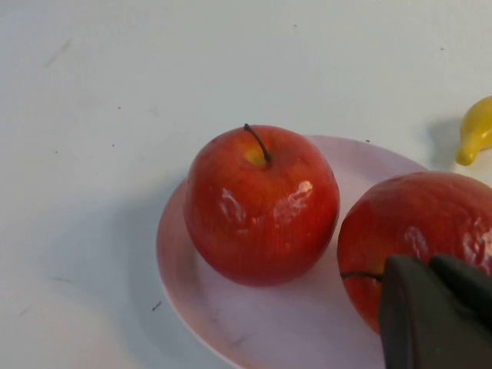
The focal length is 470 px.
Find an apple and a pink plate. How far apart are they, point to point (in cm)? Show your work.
Apple: pixel (262, 201), depth ≈ 20.6 cm
Pink plate: pixel (303, 323), depth ≈ 23.4 cm
Offset in the image plane ≈ 6.5 cm
Depth offset = 23.4 - 20.6 = 2.8 cm
Straight-line distance = √(offset in the image plane² + depth offset²) = √(6.5² + 2.8²) = 7.1 cm
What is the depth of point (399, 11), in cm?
53.5
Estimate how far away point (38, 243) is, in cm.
26.9
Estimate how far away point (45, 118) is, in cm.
35.9
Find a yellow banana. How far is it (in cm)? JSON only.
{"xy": [475, 131], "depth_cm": 32.9}
